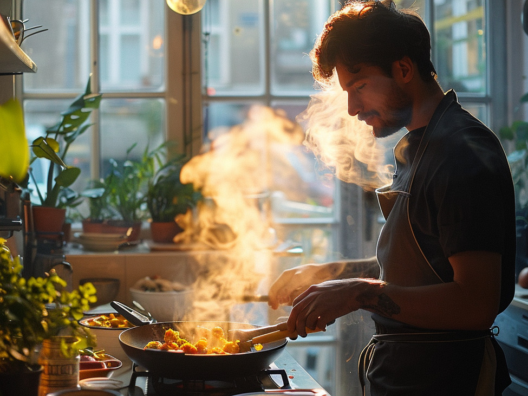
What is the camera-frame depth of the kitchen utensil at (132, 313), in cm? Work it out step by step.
Edges: (111, 301), (153, 322)
True size across the line of sight ≈ 14.4 cm
Size in pixels = √((153 - 111)² + (322 - 301)²) = 47 px
Focal length ≈ 630 px
Distance = focal length × true size / size in pixels = 630 × 14.4 / 47 = 193.0 cm
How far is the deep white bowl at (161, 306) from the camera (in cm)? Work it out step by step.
Edges: (131, 298), (193, 298)
True size across the line of sight ≈ 22.9 cm
Size in pixels = 193 - 131 = 62 px
Distance = focal length × true size / size in pixels = 630 × 22.9 / 62 = 232.7 cm
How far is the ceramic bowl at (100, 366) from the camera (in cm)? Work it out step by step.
Edges: (79, 368), (122, 363)
True size across the line of sight ≈ 11.2 cm
Size in pixels = √((122 - 79)² + (368 - 363)²) = 43 px
Distance = focal length × true size / size in pixels = 630 × 11.2 / 43 = 164.1 cm
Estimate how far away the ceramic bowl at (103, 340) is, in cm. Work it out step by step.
Edges: (81, 319), (129, 365)
True size across the line of sight ≈ 19.8 cm
Size in pixels = √((129 - 81)² + (365 - 319)²) = 66 px
Distance = focal length × true size / size in pixels = 630 × 19.8 / 66 = 189.0 cm
